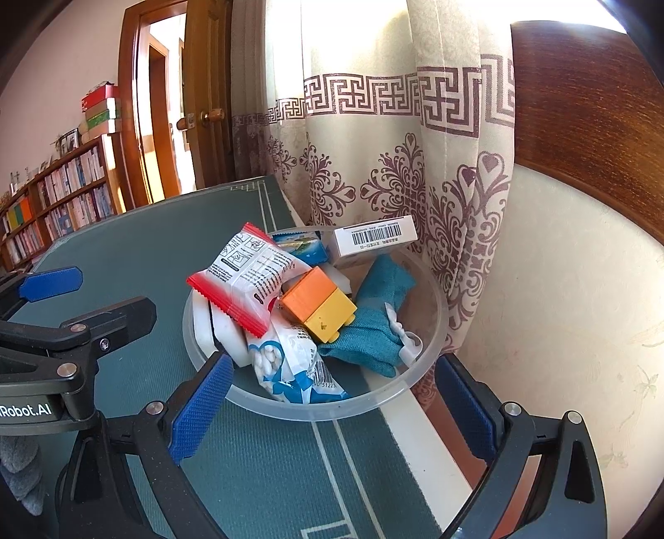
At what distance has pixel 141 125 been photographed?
3.440ft

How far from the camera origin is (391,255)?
27.4cm

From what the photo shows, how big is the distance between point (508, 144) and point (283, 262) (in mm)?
169

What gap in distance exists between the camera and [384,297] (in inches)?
7.71

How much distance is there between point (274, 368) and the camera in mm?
140

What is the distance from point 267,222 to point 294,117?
0.831 feet

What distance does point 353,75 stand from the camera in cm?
20.8

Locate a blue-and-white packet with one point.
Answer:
[291, 364]

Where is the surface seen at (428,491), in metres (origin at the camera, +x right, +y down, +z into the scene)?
(0.059, 0.131, 0.110)

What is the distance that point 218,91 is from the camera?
74.9 centimetres

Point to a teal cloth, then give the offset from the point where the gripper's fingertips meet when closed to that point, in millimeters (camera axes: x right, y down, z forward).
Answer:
[374, 319], offset (27, -11, 43)

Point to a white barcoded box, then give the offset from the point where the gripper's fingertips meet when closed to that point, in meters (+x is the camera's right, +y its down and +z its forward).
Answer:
[374,241], offset (0.028, -0.065, 0.049)

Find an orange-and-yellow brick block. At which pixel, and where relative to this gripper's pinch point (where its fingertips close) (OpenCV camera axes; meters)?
(318, 302), offset (-0.010, -0.024, 0.027)

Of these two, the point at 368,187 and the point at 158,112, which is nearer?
the point at 368,187

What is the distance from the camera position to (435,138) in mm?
154

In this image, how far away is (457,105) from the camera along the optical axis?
0.401ft

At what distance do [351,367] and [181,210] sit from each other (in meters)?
0.496

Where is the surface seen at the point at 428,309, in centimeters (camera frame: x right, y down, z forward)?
(8.0, 2.3, 20.4)

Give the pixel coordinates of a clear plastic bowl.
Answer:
(431, 344)

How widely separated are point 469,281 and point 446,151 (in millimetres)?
98

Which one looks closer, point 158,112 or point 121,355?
point 121,355

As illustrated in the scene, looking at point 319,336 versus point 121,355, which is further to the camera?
point 121,355
